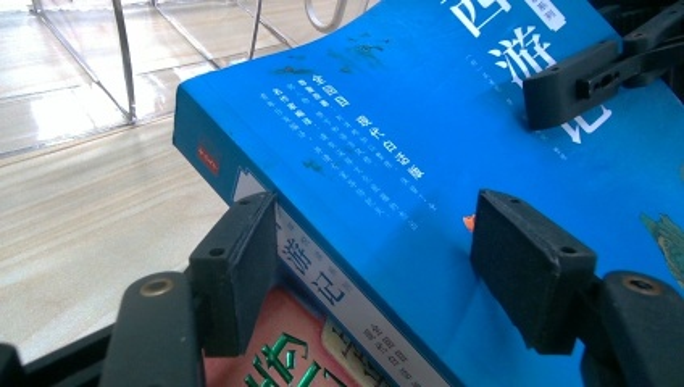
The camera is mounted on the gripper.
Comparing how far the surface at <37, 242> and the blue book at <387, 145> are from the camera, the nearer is the blue book at <387, 145>.
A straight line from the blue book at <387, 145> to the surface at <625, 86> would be 0.129 m long.
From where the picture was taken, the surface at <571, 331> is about 0.067 m away.
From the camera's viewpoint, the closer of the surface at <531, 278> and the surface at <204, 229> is the surface at <531, 278>.
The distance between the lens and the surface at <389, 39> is 0.150 m.
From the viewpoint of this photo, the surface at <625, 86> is 0.159 m away.
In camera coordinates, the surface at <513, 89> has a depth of 0.157 m.
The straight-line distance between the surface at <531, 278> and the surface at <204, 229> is 0.162 m.
